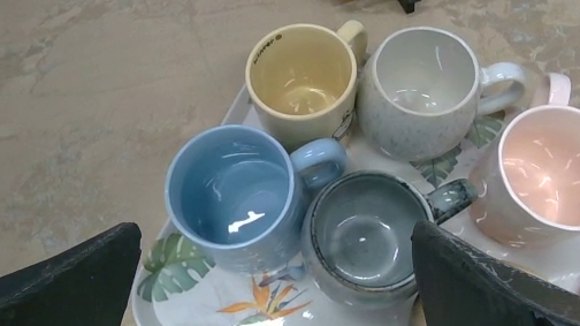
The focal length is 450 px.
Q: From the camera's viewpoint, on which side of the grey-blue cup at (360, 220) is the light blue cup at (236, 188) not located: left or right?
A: right
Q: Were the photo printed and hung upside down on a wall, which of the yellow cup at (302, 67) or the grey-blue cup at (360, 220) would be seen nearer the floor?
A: the yellow cup
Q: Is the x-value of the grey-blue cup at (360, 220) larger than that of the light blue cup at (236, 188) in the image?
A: yes
